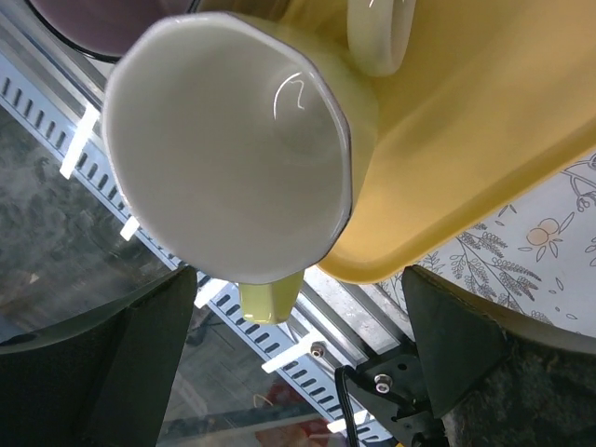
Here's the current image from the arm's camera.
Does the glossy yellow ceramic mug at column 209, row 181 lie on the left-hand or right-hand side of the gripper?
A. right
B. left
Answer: B
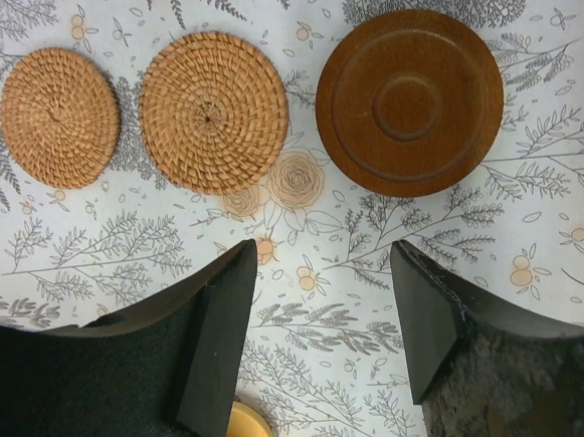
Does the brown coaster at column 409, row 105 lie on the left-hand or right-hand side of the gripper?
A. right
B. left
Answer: A
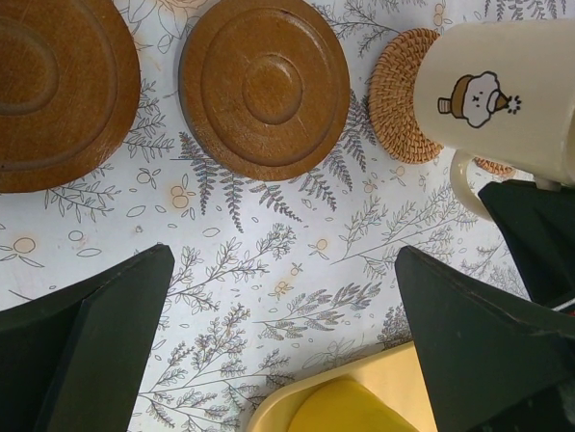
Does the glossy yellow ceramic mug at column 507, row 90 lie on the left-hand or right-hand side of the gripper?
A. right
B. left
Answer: A
